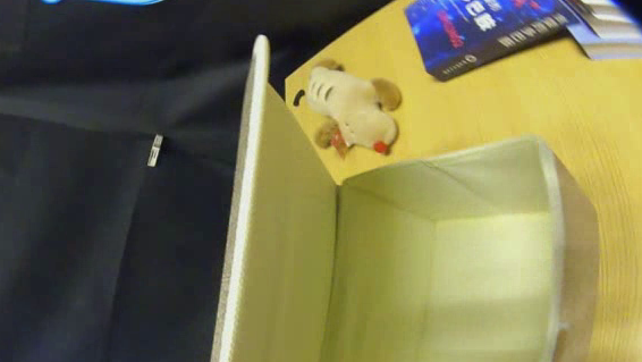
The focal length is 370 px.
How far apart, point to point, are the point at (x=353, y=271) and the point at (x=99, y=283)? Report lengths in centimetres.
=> Straight line: 83.7 centimeters.
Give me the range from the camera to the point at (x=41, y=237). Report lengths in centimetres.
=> Roughly 78.9 centimeters from the viewpoint.
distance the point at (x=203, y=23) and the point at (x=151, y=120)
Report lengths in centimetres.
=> ~45.8 centimeters
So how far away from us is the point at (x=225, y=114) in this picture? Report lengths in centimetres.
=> I'd say 111.0 centimeters.
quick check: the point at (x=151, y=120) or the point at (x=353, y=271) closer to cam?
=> the point at (x=353, y=271)
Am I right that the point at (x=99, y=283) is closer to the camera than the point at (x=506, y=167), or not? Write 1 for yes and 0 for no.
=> 0
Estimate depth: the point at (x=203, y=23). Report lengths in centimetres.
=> 77.9 centimeters, roughly.
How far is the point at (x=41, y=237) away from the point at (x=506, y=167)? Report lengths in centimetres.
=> Around 104.3 centimeters.
